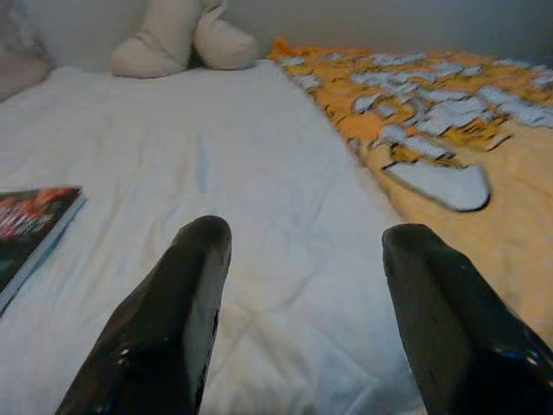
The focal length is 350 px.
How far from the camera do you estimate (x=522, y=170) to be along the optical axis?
1.606 feet

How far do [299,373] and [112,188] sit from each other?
0.358 meters

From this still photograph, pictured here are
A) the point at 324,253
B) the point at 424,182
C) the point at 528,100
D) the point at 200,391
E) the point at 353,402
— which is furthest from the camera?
the point at 528,100

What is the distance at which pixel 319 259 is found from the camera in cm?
35.8

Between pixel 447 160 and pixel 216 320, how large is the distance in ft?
1.738

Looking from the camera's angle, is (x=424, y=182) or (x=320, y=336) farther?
(x=424, y=182)

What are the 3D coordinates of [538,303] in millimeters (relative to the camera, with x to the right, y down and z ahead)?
(245, 90, 329)

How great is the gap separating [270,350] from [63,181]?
39.5 centimetres

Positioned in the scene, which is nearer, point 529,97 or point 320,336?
point 320,336

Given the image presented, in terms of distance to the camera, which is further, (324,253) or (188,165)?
(188,165)

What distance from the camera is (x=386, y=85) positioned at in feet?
3.097

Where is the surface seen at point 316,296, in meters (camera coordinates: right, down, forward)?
(0.034, 0.080, 0.319)

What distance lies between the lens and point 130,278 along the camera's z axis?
0.334 meters

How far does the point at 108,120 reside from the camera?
72.6 centimetres

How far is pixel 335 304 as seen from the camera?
1.028 ft

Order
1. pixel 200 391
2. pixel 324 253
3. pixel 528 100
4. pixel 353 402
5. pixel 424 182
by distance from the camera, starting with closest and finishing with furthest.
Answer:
1. pixel 200 391
2. pixel 353 402
3. pixel 324 253
4. pixel 424 182
5. pixel 528 100

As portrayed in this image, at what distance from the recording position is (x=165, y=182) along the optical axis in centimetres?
49.5

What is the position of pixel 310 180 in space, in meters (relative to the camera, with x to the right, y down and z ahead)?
(0.046, -0.040, 0.505)

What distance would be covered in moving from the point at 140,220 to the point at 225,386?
0.227 meters

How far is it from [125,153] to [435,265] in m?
0.591

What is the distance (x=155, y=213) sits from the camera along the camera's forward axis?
0.428 m

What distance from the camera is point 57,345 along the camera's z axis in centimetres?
28.1

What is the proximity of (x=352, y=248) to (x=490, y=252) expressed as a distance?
14.7 cm
